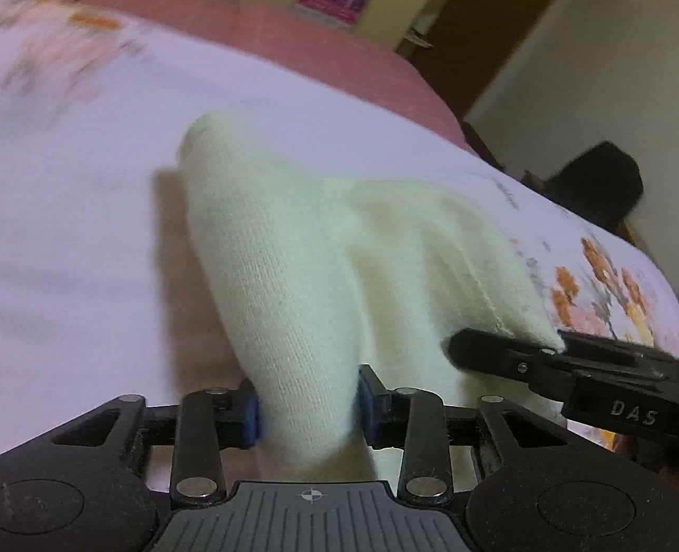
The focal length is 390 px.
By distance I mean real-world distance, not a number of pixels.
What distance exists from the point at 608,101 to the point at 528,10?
3.645 feet

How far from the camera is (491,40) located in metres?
2.78

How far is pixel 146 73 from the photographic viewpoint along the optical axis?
257mm

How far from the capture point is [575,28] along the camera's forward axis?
7.977 feet

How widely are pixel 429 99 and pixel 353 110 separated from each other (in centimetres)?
150.4

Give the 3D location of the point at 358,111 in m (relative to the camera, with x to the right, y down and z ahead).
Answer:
(0.023, -0.185, 0.417)

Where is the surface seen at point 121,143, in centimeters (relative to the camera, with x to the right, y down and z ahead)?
(-13.6, -8.4, 21.1)

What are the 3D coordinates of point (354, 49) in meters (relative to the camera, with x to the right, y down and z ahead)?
(0.088, -1.096, 1.687)

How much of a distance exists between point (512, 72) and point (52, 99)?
3.80 m

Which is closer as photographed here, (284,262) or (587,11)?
(284,262)

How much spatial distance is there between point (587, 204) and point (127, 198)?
8.674 ft

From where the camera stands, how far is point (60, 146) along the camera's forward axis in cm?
18.5

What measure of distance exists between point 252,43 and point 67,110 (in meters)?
1.15

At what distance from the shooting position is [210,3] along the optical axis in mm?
1392

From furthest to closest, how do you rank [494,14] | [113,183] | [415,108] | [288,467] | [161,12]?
[494,14] > [415,108] > [161,12] > [113,183] > [288,467]

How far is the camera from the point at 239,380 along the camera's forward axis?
0.17m

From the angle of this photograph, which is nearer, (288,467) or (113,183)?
(288,467)

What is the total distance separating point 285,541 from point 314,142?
314mm

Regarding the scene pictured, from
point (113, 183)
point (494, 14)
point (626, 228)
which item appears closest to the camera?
point (113, 183)

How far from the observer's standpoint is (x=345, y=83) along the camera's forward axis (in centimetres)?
128.9

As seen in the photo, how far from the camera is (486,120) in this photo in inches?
129.65

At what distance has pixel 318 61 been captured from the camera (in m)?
1.31

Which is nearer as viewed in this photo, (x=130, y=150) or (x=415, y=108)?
(x=130, y=150)
